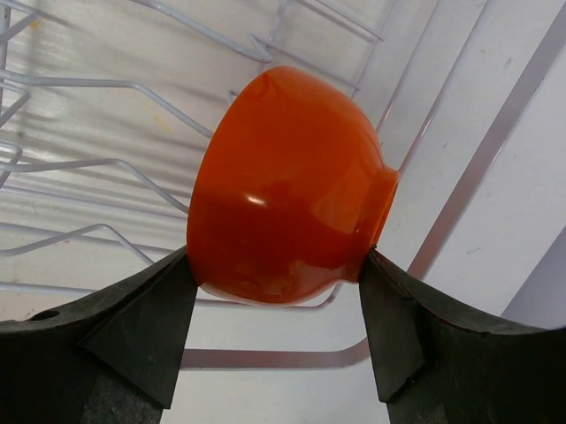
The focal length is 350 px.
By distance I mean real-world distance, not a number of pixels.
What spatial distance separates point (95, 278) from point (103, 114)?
0.364 feet

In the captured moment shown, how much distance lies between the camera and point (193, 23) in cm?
17.9

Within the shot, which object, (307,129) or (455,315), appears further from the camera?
(307,129)

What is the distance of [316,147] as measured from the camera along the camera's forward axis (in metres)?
0.122

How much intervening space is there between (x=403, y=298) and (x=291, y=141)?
0.063 metres

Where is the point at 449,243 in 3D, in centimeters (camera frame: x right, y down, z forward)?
(15.7, 3.3, 33.9)

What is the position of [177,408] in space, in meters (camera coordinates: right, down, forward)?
(-0.104, 0.183, 0.316)

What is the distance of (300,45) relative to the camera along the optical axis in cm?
20.6

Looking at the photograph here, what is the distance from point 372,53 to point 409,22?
31mm

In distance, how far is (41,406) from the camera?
6.0cm

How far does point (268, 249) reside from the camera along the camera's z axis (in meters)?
0.117

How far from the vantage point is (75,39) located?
0.170 m

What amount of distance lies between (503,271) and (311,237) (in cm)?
36.8

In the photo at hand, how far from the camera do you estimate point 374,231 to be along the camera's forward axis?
12.9 cm

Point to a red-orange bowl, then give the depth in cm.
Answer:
(283, 191), 11.6 cm

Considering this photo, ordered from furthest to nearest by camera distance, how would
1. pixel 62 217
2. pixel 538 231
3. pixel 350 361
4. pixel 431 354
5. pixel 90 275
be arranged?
pixel 538 231 → pixel 90 275 → pixel 62 217 → pixel 350 361 → pixel 431 354

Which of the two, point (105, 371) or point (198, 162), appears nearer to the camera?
point (105, 371)

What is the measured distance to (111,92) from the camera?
18.5 cm
